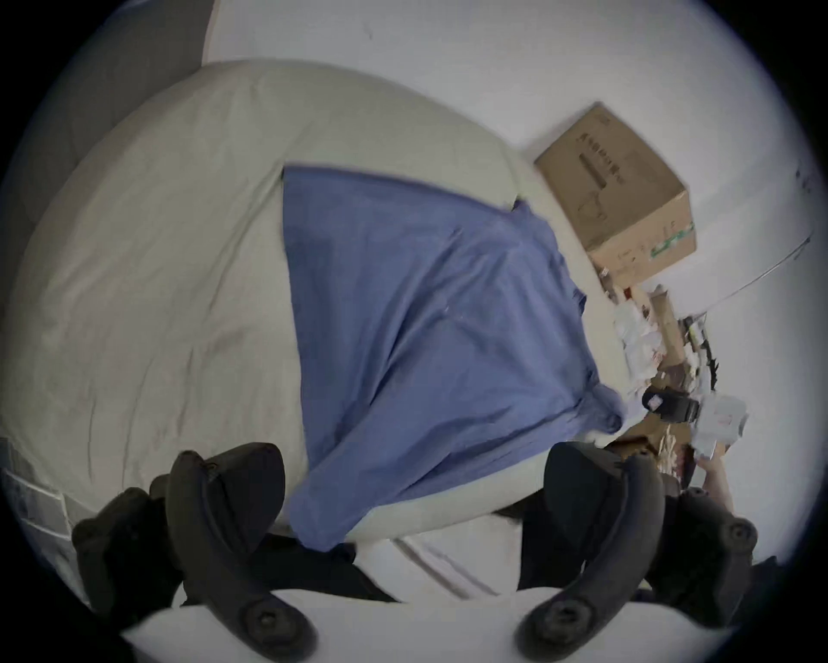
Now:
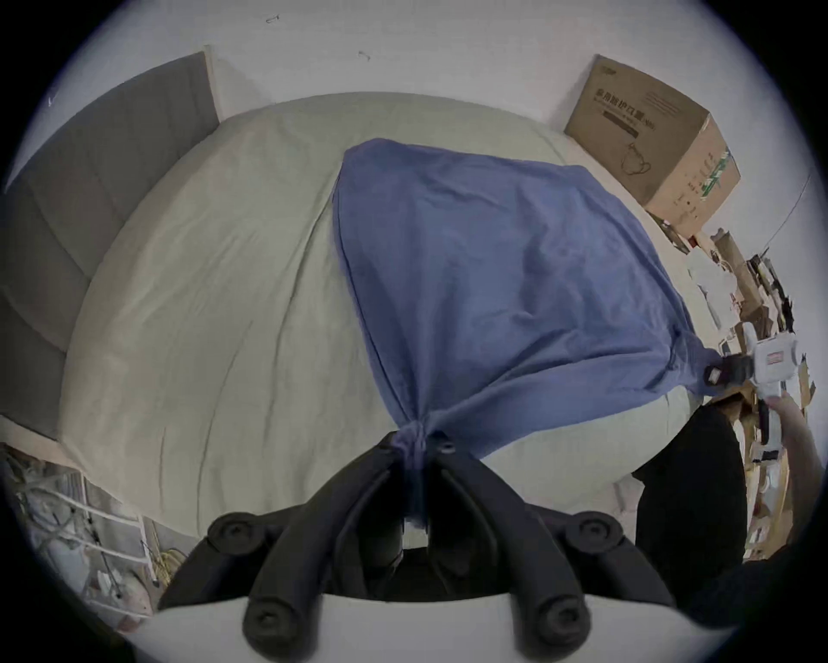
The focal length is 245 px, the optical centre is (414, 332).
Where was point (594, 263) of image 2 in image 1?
[512, 310]
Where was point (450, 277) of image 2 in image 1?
[363, 309]
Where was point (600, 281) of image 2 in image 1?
[512, 329]
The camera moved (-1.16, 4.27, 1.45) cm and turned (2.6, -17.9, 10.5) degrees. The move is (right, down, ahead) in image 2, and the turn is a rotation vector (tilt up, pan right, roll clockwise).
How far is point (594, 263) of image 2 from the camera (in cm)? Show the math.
Same point in image 1: (512, 310)
Lens distortion: too large to triangulate
Estimated depth: about 27.6 cm
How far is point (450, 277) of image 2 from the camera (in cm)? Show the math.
Same point in image 1: (363, 309)
Lens distortion: small
Corrected for the turn = (363, 309) rotated by (-2.6, 17.9, -10.5) degrees = (438, 323)
Shift in y = 323 - 277 = 46 px
Pixels from centre = 323 - 332 = -9 px
Depth = (focal length * move down - pixels from centre * move ahead) / shift = (245 * 4.27 - (-9) * 1.45) / 46 = (1046.15 - (-13.05)) / 46 = 1059.2 / 46 = 23.0 cm
